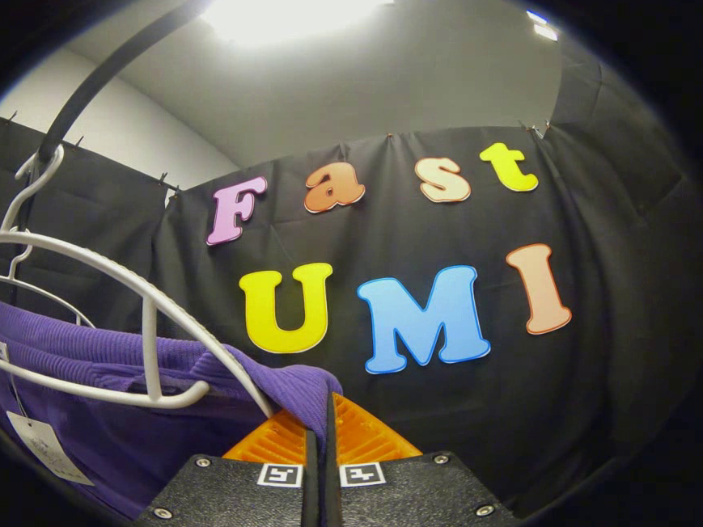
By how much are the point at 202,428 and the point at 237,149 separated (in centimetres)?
271.4

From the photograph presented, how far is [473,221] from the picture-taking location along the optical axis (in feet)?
2.43

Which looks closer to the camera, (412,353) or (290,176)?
(412,353)

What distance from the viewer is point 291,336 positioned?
746 mm

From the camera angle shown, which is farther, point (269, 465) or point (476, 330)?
point (476, 330)

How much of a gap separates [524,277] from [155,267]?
54.94 inches

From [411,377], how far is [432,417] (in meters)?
0.15

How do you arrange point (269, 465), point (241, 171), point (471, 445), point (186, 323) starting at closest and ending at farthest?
point (269, 465) → point (186, 323) → point (471, 445) → point (241, 171)

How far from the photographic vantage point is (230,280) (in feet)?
2.84

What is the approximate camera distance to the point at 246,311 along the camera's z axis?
808mm

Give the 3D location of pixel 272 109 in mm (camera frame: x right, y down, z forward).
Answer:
(-627, -1523, 1790)

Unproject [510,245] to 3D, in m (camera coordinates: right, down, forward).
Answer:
(0.480, -0.066, 0.671)

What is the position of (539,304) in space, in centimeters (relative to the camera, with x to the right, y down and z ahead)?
(52.6, 11.7, 56.8)

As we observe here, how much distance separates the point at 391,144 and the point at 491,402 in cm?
106.8

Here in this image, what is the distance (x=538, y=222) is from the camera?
0.66 meters

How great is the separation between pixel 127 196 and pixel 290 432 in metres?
1.38

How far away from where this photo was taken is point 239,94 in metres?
1.55

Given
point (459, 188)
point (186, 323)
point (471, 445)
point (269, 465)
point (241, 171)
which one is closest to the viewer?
point (269, 465)

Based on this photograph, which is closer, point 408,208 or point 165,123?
point 408,208

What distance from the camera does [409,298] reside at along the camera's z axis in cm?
71.0

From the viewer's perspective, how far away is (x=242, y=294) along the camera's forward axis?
2.745 feet

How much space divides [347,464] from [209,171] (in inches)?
104.68

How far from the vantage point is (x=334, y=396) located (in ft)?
0.42
